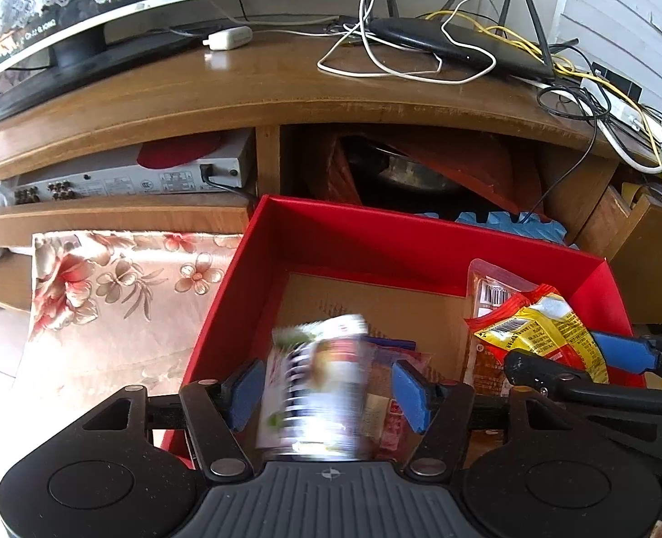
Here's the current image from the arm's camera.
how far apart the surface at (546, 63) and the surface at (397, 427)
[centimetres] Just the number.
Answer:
47.1
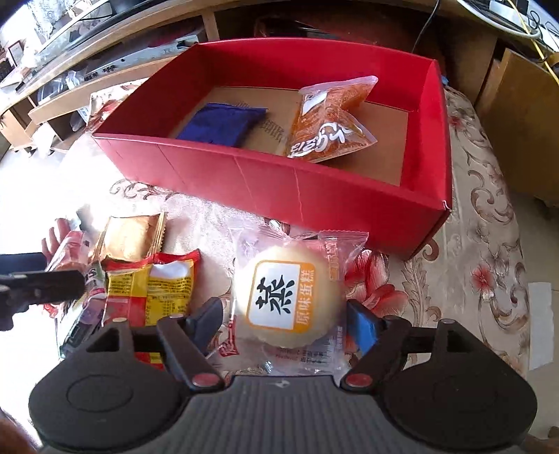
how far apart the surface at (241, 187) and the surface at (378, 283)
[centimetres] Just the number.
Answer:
11.0
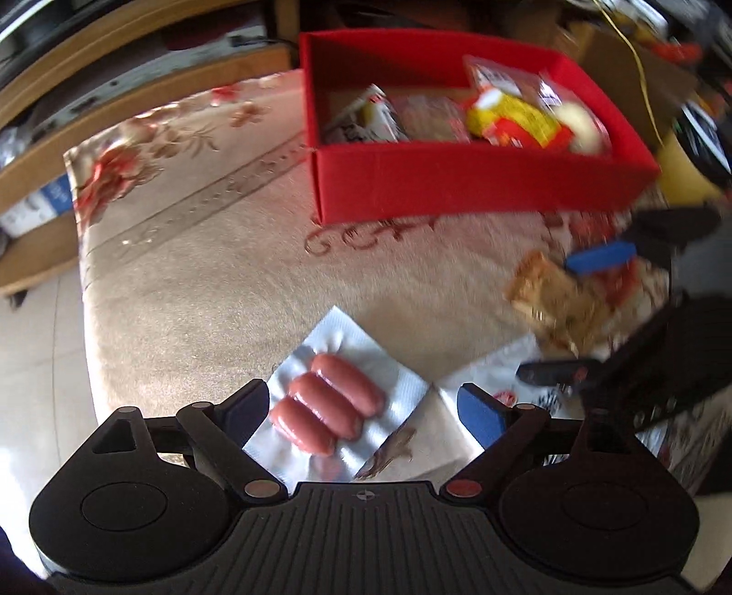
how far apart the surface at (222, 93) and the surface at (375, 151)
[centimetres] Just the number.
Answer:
21.5
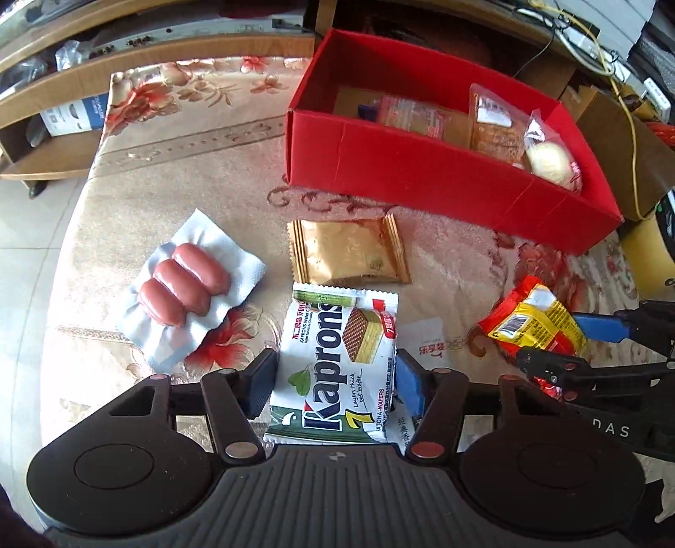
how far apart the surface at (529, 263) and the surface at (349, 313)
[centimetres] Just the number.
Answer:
17.9
